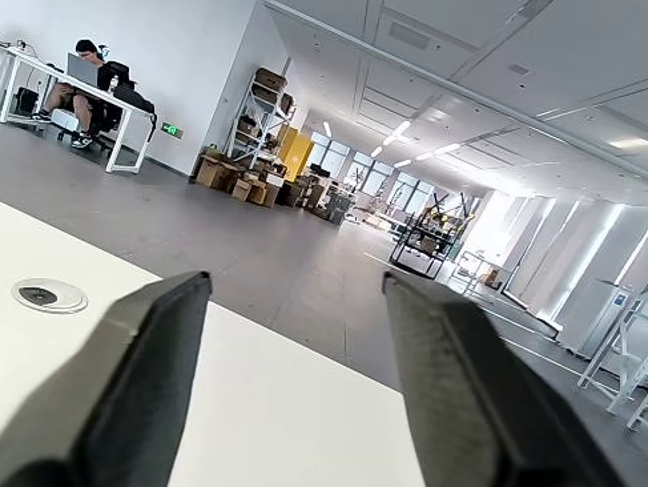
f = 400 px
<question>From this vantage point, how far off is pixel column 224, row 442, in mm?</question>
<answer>Depth: 277mm.</answer>
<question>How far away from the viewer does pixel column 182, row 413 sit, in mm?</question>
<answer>83mm from the camera.</answer>
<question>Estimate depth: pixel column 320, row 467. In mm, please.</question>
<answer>299mm, roughly.</answer>
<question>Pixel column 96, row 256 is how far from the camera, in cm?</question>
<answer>It's about 47.5cm away.</answer>
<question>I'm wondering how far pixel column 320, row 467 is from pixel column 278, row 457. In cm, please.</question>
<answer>Around 3.4cm.</answer>
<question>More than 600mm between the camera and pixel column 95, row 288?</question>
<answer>no</answer>
